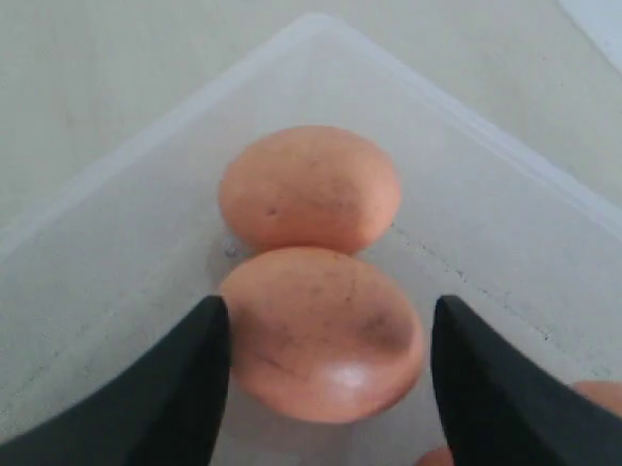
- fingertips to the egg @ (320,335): 0.3 inches
